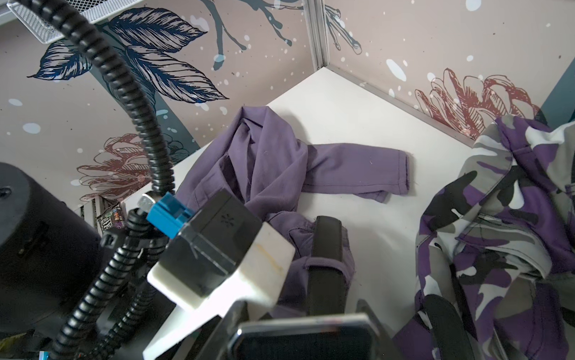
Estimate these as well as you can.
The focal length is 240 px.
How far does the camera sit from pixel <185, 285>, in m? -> 0.097
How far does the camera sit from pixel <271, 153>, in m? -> 0.510
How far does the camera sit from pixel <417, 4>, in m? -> 0.437
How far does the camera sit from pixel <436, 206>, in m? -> 0.339
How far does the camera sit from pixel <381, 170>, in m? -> 0.457
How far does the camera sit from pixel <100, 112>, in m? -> 0.551
